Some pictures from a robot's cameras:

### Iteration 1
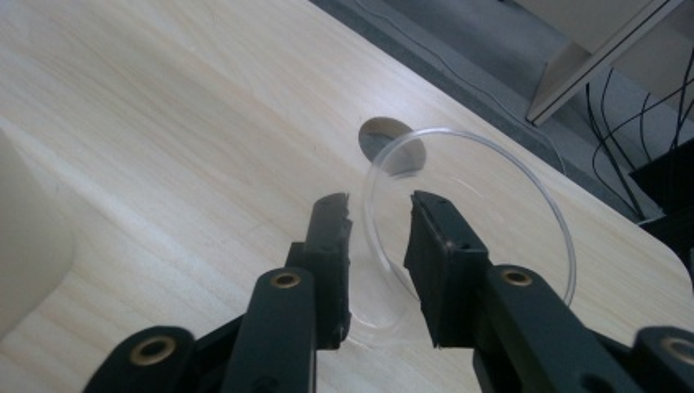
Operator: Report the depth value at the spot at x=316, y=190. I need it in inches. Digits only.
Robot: 8.1
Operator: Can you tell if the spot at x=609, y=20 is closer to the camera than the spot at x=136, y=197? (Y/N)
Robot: N

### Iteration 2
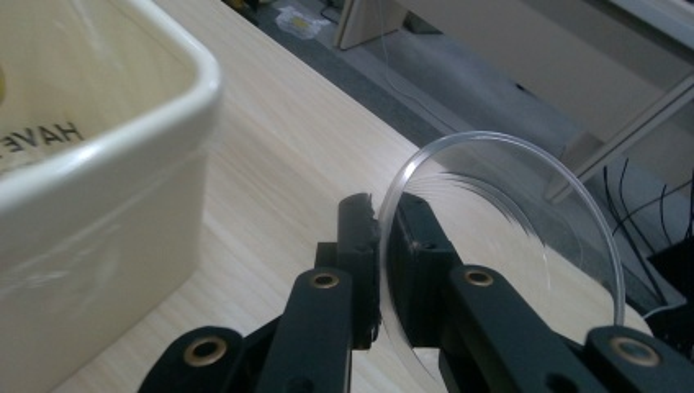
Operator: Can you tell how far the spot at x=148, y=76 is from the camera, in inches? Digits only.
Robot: 6.6
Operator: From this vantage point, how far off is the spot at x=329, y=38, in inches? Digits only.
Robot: 66.1
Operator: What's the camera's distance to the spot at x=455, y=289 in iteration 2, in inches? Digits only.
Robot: 2.7
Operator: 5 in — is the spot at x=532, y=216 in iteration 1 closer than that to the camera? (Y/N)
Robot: N
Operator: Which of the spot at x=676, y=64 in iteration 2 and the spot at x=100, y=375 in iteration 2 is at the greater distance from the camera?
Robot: spot at x=676, y=64 in iteration 2
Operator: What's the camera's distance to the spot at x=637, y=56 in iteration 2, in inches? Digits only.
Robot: 43.2
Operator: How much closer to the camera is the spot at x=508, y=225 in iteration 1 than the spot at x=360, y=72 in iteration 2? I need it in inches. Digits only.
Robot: 53.2
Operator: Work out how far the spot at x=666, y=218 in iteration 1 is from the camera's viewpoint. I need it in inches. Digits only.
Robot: 40.8
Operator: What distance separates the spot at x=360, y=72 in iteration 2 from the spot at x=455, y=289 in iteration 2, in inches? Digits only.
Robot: 64.1
